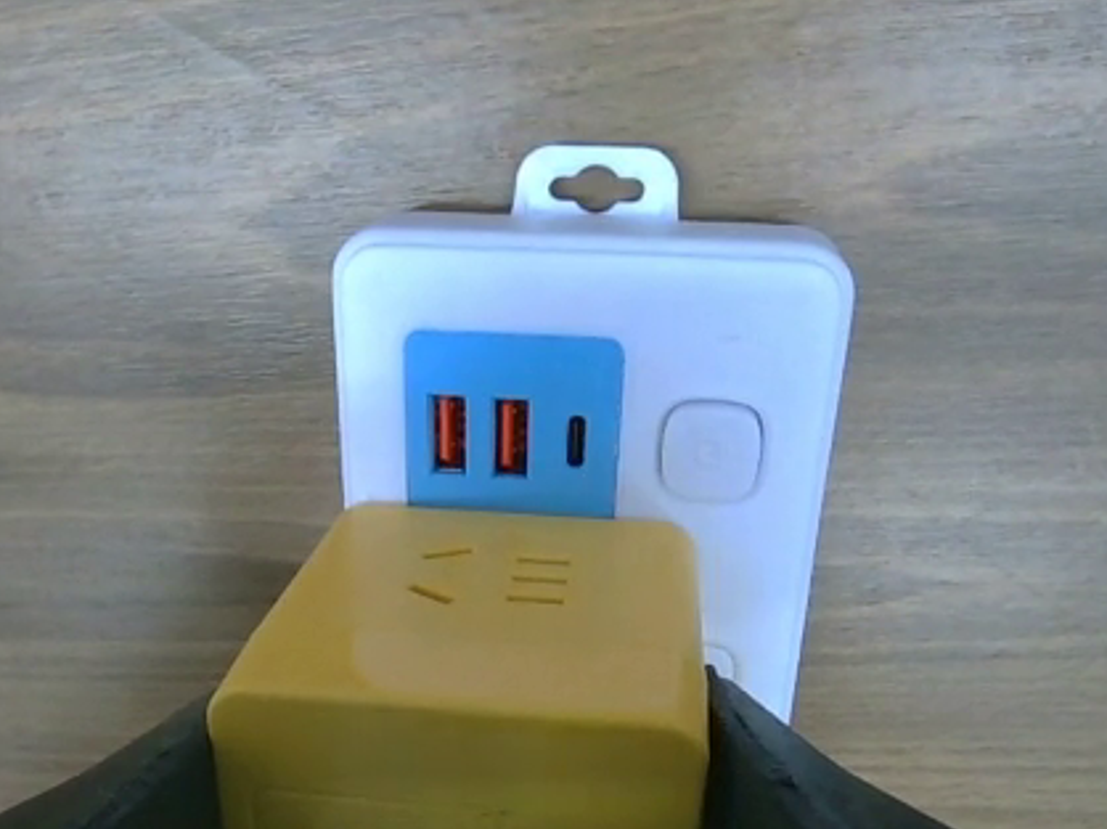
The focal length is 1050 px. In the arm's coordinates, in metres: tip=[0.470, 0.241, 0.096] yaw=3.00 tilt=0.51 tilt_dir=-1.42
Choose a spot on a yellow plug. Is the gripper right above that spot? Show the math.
Yellow plug: pixel (459, 724)
Spot straight below the gripper: (471, 707)
Offset right in the image ≈ 0.005 m
Offset up in the image ≈ 0.015 m
Image right, in the arm's axes = (cos(yaw), sin(yaw)) = (cos(3.00), sin(3.00)) = (-0.990, 0.141)
Image up, in the arm's axes = (-sin(yaw), cos(yaw)) = (-0.141, -0.990)
Move = offset right · image right + offset up · image up = 0.005 · (-0.990, 0.141) + 0.015 · (-0.141, -0.990) = (-0.007, -0.014) m
New position = tip + move = (0.470, 0.241) + (-0.007, -0.014) = (0.463, 0.227) m
Length of the move = √((-0.007)² + (-0.014)²) = 0.016 m
Lined up (within 0.02 m)? 0.016 < 0.02, so yes
